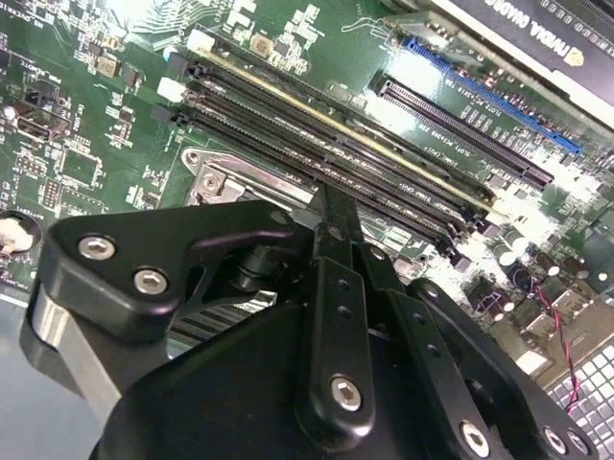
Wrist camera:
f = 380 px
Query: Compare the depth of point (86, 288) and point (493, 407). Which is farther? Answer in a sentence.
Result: The farther one is point (493, 407).
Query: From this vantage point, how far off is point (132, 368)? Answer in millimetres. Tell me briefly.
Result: 67 mm.
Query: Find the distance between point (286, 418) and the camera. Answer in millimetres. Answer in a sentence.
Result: It's 64 mm away.
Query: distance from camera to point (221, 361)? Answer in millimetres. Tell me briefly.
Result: Maybe 68 mm.
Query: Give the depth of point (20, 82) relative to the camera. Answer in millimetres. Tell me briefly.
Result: Estimated at 160 mm.
